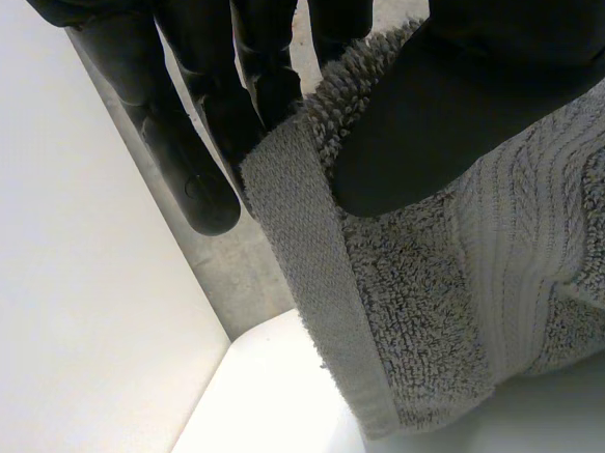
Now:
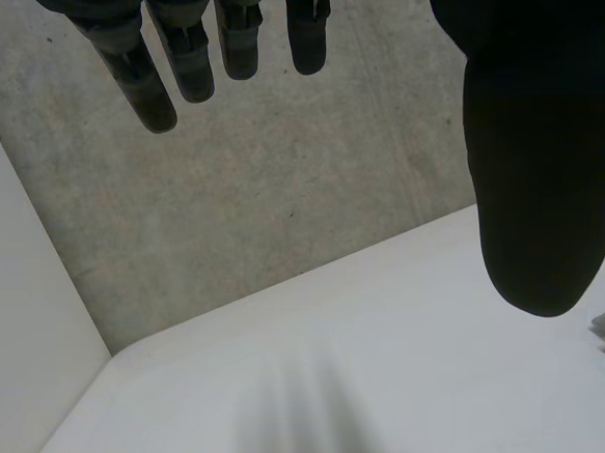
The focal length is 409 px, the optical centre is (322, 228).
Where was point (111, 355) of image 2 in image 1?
[231, 341]
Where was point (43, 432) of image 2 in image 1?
[184, 408]
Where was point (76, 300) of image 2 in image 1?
[197, 288]
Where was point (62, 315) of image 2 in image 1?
[187, 302]
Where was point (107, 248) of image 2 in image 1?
[221, 238]
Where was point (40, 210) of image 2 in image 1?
[161, 206]
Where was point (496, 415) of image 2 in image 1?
out of view
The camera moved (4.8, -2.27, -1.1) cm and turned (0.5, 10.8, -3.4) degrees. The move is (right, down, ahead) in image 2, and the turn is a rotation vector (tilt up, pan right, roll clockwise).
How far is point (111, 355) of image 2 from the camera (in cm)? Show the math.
Match in image 1: (231, 341)
Lens distortion: small
Without the rotation = (231, 341) rotated by (-0.5, -10.8, 3.4) degrees = (138, 344)
Shift in x = 138 - 111 = 27 px
Pixels from centre = 138 - 322 = -184 px
Depth = (focal length · move right - pixels from centre · move ahead) / shift = (409 · 4.8 - (-184) · (-1.1)) / 27 = (1963.2 - 202.4) / 27 = 1760.8 / 27 = 65.2 cm
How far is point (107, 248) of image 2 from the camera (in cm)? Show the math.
Match in image 1: (221, 238)
Lens distortion: small
Without the rotation = (221, 238) rotated by (-0.5, -10.8, 3.4) degrees = (134, 234)
Shift in x = 134 - 107 = 27 px
Pixels from centre = 134 - 322 = -188 px
Depth = (focal length · move right - pixels from centre · move ahead) / shift = (409 · 4.8 - (-188) · (-1.1)) / 27 = (1963.2 - 206.8) / 27 = 1756.4 / 27 = 65.1 cm
